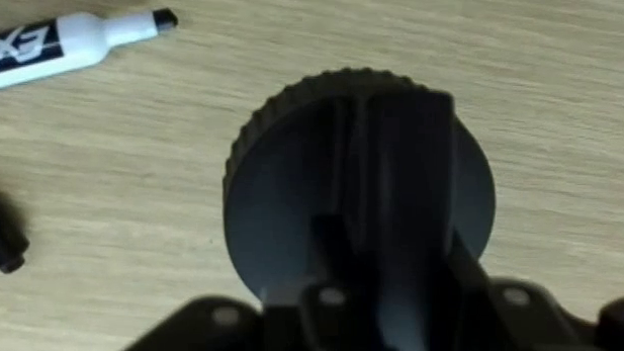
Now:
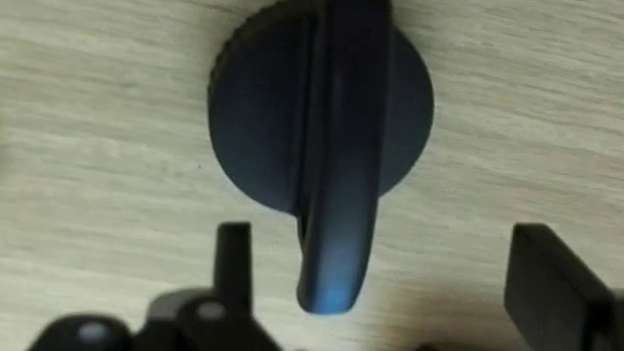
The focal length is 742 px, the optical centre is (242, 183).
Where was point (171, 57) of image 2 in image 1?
[183, 151]
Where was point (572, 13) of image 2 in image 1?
[526, 98]
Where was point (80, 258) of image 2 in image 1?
[108, 324]
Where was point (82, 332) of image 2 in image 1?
on the gripper
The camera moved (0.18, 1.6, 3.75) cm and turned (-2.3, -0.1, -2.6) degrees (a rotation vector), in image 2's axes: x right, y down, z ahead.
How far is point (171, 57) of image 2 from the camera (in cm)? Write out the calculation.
Same point in image 1: (183, 151)
Lens distortion: small
Without the rotation = (183, 151) rotated by (2.3, 0.1, 2.6) degrees = (186, 118)
Shift in y = 118 - 57 = 61 px
Pixels from centre = 118 - 183 = -65 px
Depth = (focal length × move down - pixels from centre × move ahead) / shift = (742 × 1.6 - (-65) × 3.75) / 61 = (1187.2 - (-243.75)) / 61 = 1430.95 / 61 = 23.5 cm
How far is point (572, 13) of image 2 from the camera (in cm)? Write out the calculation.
Same point in image 1: (526, 98)
Lens distortion: small
Without the rotation = (526, 98) rotated by (2.3, 0.1, 2.6) degrees = (533, 81)
Shift in y = 81 - 13 = 68 px
Pixels from centre = 81 - 183 = -102 px
Depth = (focal length × move down - pixels from centre × move ahead) / shift = (742 × 1.6 - (-102) × 3.75) / 68 = (1187.2 - (-382.5)) / 68 = 1569.7 / 68 = 23.1 cm
